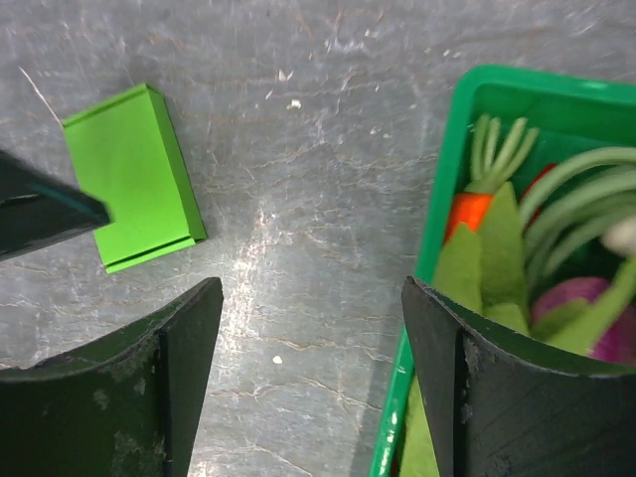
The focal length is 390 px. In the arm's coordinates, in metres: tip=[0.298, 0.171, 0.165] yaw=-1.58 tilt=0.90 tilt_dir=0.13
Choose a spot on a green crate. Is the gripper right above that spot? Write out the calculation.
Green crate: at (581, 114)
Where the gripper would land: (347, 263)
Gap right in the picture: about 0.146 m
Gap up in the picture: about 0.090 m
Picture right, in the arm's axes = (cos(yaw), sin(yaw)) = (cos(-1.58), sin(-1.58)) = (-0.009, -1.000)
Picture up, in the arm's axes = (-sin(yaw), cos(yaw)) = (1.000, -0.009)
Move = gap right * picture right + gap up * picture up = 0.146 * (-0.009, -1.000) + 0.090 * (1.000, -0.009) = (0.089, -0.147) m
Target = tip + move = (0.298, 0.171) + (0.089, -0.147) = (0.387, 0.024) m
Distance to move = sqrt(0.089^2 + (-0.147)^2) = 0.172 m
Lined up (within 0.02 m)? 0.172 >= 0.02, so no
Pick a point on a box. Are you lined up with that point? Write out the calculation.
Box: at (122, 143)
Where the gripper would land: (347, 263)
Gap right in the picture: about -0.171 m
Gap up in the picture: about 0.095 m
Picture right, in the arm's axes = (cos(yaw), sin(yaw)) = (cos(-1.58), sin(-1.58)) = (-0.009, -1.000)
Picture up, in the arm's axes = (-sin(yaw), cos(yaw)) = (1.000, -0.009)
Move = gap right * picture right + gap up * picture up = -0.171 * (-0.009, -1.000) + 0.095 * (1.000, -0.009) = (0.097, 0.170) m
Target = tip + move = (0.298, 0.171) + (0.097, 0.170) = (0.395, 0.341) m
Distance to move = sqrt(0.097^2 + 0.170^2) = 0.196 m
Lined up (within 0.02 m)? 0.196 >= 0.02, so no
